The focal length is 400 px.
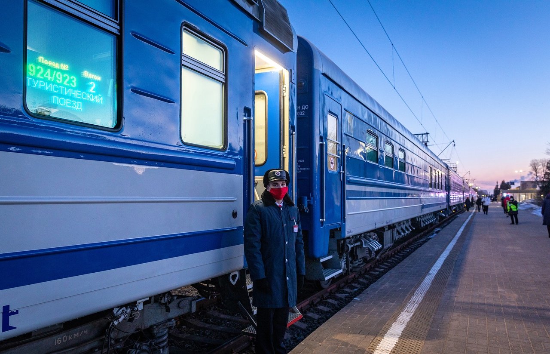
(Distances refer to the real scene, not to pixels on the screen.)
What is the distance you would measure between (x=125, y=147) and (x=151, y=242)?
639 mm

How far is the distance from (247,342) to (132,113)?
9.44 feet

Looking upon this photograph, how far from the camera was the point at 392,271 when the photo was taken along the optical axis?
8.35m

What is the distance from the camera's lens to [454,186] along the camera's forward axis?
3161 centimetres

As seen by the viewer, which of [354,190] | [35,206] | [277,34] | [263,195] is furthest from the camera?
[354,190]

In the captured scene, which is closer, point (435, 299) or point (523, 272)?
point (435, 299)

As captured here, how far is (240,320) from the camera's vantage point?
4945 mm

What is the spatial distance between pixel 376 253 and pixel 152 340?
23.5ft

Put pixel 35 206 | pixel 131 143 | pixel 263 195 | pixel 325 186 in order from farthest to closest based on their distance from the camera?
pixel 325 186, pixel 263 195, pixel 131 143, pixel 35 206

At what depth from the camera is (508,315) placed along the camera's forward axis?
5.25 meters

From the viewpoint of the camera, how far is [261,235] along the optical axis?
3.50 metres

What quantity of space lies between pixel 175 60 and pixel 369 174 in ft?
18.5

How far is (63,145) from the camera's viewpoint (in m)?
2.04

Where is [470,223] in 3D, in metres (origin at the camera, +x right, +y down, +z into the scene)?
(11.23, 2.64, 22.73)

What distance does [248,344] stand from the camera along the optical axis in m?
4.29

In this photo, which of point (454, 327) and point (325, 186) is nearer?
point (454, 327)

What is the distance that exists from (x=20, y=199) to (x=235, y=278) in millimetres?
2225

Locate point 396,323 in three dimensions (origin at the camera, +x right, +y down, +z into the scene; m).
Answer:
(1.51, 1.82, 4.91)

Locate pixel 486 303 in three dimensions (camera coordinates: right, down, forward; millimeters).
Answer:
(3098, 1860, 5812)

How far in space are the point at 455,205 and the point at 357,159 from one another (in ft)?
103

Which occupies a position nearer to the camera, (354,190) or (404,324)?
(404,324)

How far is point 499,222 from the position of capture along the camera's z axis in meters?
22.9

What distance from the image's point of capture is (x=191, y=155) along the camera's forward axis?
2965 millimetres
